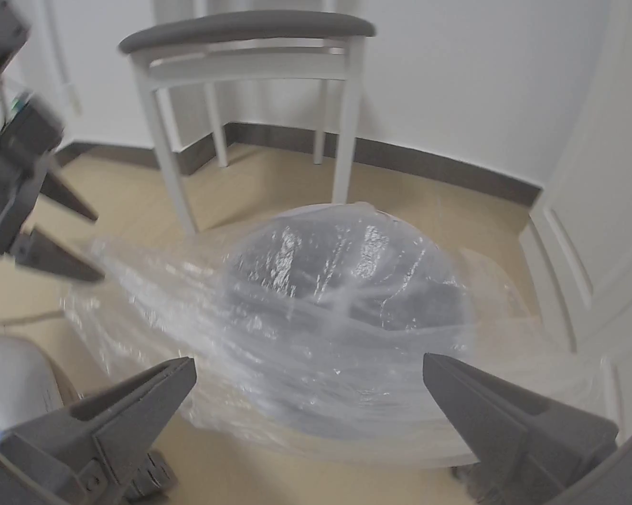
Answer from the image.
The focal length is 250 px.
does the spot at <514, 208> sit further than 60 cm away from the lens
Yes
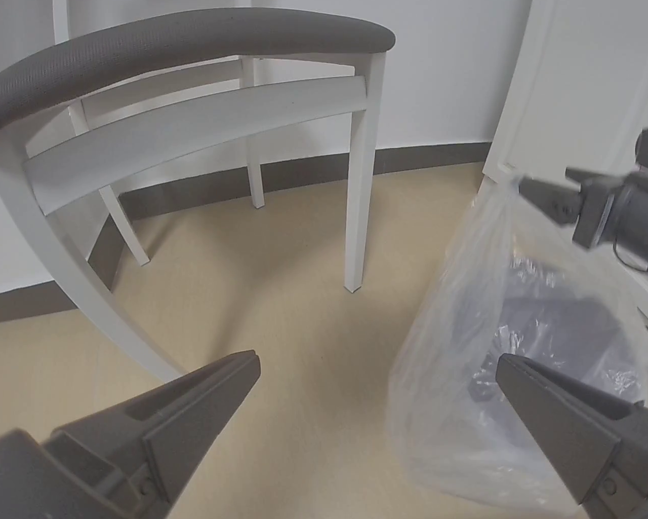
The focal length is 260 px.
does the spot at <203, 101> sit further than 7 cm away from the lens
Yes
